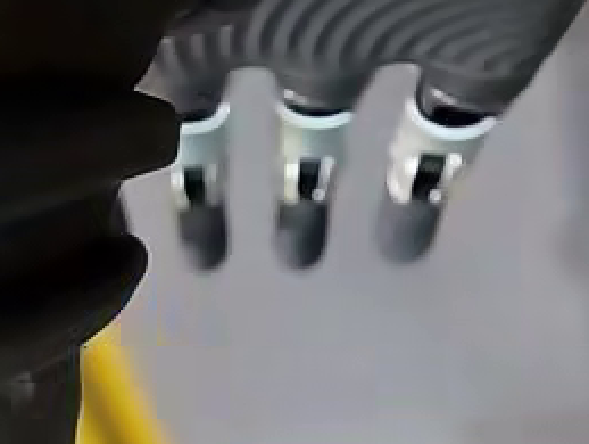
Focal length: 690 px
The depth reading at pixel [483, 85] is 13.0 cm.
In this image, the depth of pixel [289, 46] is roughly 10.5 cm.
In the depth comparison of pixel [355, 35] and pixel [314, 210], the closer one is pixel [355, 35].
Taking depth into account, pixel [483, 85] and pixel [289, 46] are 4.1 cm apart.
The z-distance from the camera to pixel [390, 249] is 20.4 cm.
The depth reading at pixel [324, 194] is 18.6 cm.
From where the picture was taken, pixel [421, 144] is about 16.3 cm away.
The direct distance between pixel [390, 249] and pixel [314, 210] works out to 2.8 cm.
